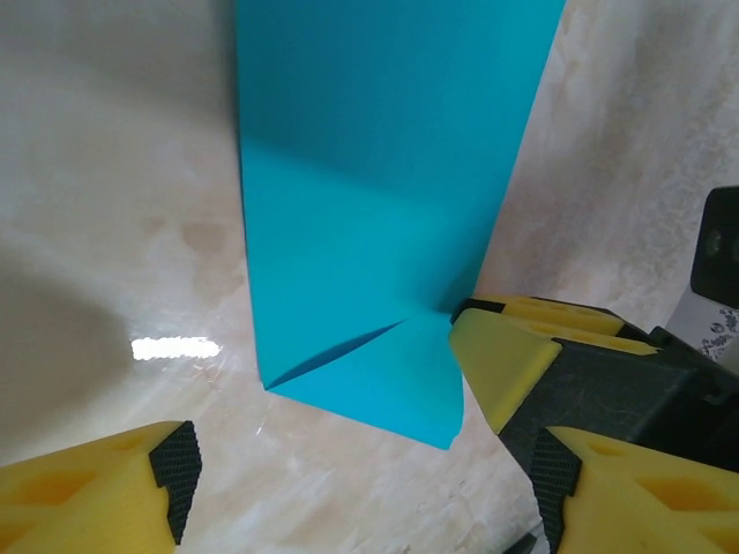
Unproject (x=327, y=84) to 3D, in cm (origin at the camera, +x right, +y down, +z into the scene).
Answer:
(-0.8, -4.5, 10.3)

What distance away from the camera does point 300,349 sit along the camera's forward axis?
134 mm

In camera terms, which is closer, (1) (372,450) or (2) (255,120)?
(2) (255,120)

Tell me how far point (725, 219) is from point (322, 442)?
16.8 centimetres

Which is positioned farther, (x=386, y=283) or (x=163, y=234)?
(x=386, y=283)

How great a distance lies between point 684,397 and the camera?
129 millimetres

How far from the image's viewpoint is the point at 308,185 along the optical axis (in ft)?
0.365

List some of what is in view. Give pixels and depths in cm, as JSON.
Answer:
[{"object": "bench", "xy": [104, 173], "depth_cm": 8.1}]

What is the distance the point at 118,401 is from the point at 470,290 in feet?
0.437

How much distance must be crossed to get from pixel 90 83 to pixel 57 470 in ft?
0.206

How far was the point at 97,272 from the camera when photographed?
3.41 inches

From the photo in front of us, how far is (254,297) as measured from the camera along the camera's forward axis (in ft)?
0.375

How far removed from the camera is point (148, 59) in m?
0.078

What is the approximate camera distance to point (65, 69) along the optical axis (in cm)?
7.1

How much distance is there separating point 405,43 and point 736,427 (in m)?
0.140

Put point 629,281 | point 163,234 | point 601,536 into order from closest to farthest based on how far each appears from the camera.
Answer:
point 601,536 < point 163,234 < point 629,281

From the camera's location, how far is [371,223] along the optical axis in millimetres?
131

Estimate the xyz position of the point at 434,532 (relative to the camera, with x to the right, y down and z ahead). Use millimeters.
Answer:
(47, 161, 288)
